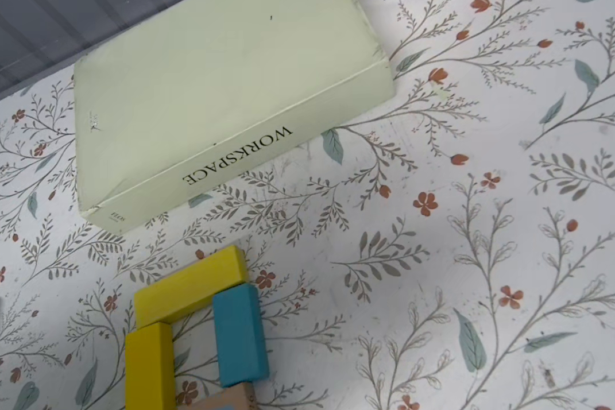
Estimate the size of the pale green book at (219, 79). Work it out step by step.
True size ≈ 27.0 cm
Edge pixels: (76, 154), (360, 7)
Apparent size = √((360 − 76)² + (154 − 7)²) = 320 px
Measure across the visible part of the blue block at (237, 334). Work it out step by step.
True size ≈ 3.3 cm
Edge pixels: (216, 338), (262, 331)
Apparent size = √((262 − 216)² + (338 − 331)²) = 47 px
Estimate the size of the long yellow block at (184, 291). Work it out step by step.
True size ≈ 9.3 cm
Edge pixels: (136, 316), (244, 262)
Apparent size = √((244 − 136)² + (316 − 262)²) = 121 px
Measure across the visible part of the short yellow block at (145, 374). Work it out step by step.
True size ≈ 3.4 cm
Edge pixels: (125, 375), (173, 374)
Apparent size = √((173 − 125)² + (375 − 374)²) = 48 px
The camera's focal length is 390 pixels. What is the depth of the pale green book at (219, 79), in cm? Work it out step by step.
Distance from the camera = focal length × true size ÷ apparent size = 390 × 27.0 ÷ 320 = 32.9 cm
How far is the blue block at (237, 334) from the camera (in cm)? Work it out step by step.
Distance from the camera = focal length × true size ÷ apparent size = 390 × 3.3 ÷ 47 = 27.4 cm
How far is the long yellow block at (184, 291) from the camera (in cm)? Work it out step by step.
Distance from the camera = focal length × true size ÷ apparent size = 390 × 9.3 ÷ 121 = 30.0 cm
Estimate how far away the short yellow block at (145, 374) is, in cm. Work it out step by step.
Distance from the camera = focal length × true size ÷ apparent size = 390 × 3.4 ÷ 48 = 27.6 cm
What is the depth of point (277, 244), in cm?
29.8
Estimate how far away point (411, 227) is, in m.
0.273
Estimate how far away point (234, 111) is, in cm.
30.7
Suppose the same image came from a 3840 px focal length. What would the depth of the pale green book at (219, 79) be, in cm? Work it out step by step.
Distance from the camera = focal length × true size ÷ apparent size = 3840 × 27.0 ÷ 320 = 324.0 cm
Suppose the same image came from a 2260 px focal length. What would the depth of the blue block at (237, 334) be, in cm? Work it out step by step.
Distance from the camera = focal length × true size ÷ apparent size = 2260 × 3.3 ÷ 47 = 158.7 cm
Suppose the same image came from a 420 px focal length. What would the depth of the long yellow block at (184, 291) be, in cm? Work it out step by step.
Distance from the camera = focal length × true size ÷ apparent size = 420 × 9.3 ÷ 121 = 32.3 cm
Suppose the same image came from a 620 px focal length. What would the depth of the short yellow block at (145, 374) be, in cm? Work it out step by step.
Distance from the camera = focal length × true size ÷ apparent size = 620 × 3.4 ÷ 48 = 43.9 cm
